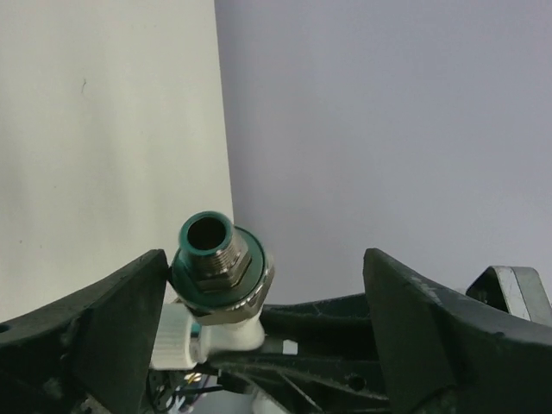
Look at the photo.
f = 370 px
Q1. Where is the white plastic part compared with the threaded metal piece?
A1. The white plastic part is just below the threaded metal piece.

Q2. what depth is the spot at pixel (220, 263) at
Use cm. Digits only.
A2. 12.9

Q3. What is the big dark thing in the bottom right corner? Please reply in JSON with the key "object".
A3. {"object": "gripper finger"}

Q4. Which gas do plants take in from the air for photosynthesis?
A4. Carbon dioxide

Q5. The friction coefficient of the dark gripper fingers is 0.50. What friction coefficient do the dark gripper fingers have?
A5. The dark gripper fingers have a friction coefficient of 0.50.

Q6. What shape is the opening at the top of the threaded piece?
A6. Round

